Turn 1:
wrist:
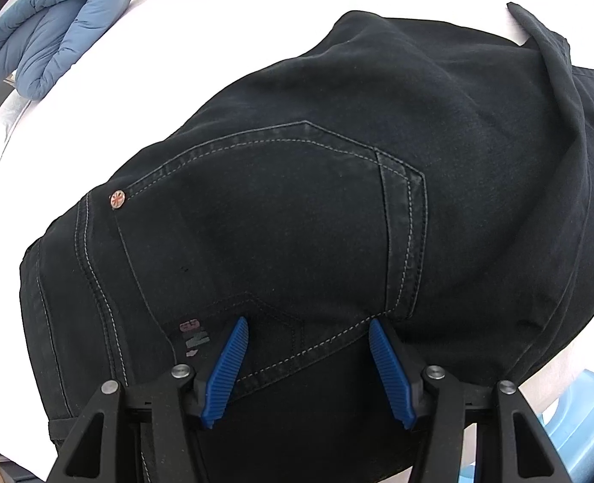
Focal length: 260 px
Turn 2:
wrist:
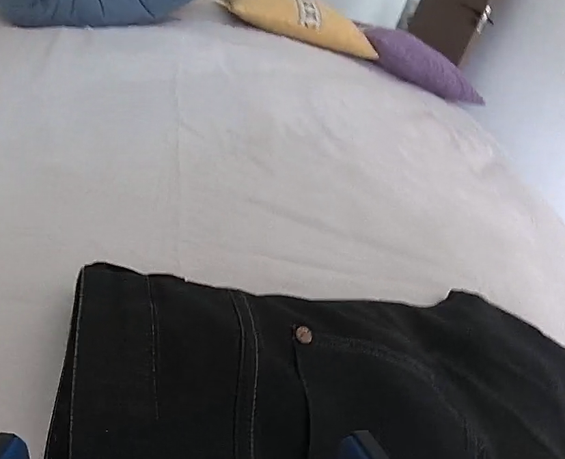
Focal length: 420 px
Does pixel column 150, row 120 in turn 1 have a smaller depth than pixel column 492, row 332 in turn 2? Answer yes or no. Yes.
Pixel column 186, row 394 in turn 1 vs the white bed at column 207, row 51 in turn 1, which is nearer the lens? Pixel column 186, row 394 in turn 1.
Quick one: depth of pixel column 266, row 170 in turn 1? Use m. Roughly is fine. 0.13 metres.
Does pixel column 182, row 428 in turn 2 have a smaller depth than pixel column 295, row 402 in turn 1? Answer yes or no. No.
